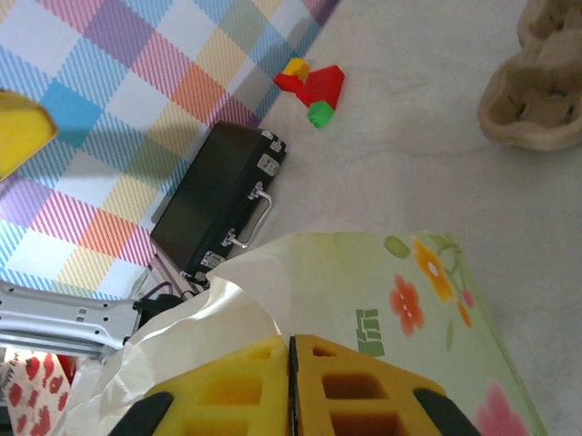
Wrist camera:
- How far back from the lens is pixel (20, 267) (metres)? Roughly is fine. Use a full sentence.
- In this image, the depth of pixel (20, 267) is roughly 0.66 metres.
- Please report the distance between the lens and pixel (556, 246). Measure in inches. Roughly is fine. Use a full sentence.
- Looking through the camera, pixel (556, 246) is about 14 inches away.
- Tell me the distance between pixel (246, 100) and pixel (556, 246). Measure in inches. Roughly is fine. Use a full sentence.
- Between pixel (246, 100) and pixel (556, 246), the distance is 26 inches.
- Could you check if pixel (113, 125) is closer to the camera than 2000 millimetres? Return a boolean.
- true
